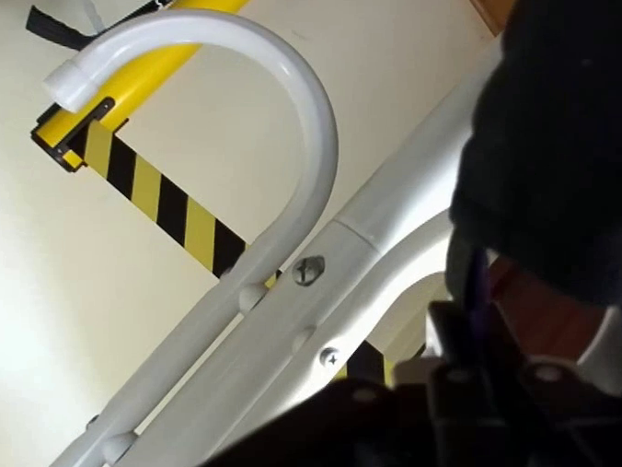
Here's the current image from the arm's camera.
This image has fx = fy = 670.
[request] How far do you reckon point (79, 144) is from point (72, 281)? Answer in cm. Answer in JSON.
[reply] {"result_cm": 69.3}
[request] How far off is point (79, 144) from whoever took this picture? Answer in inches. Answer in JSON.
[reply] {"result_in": 34.3}
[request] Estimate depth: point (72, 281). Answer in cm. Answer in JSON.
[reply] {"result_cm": 149.0}
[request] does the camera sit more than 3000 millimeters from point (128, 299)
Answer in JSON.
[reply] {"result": false}
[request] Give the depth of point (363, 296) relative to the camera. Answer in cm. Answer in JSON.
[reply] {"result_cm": 26.8}
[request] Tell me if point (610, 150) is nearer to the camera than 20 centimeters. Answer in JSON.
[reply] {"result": true}
